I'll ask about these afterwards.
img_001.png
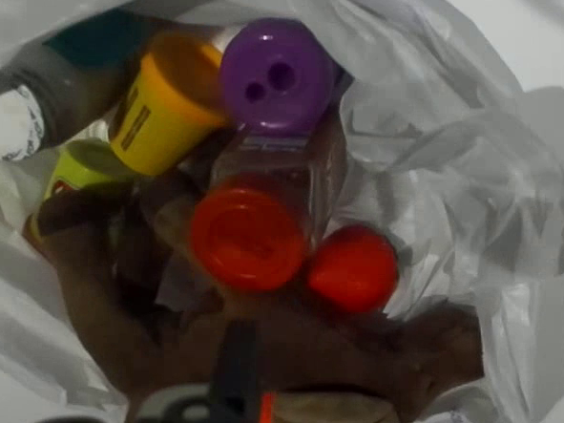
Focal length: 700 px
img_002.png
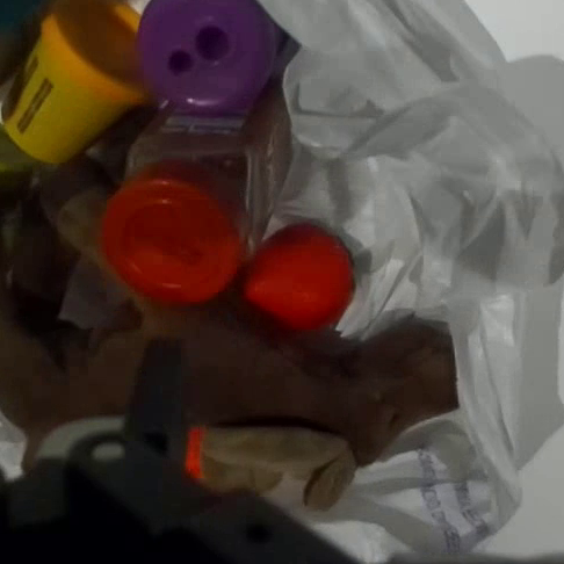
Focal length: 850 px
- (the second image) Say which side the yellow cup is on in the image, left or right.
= left
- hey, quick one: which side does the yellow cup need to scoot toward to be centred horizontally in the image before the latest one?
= right
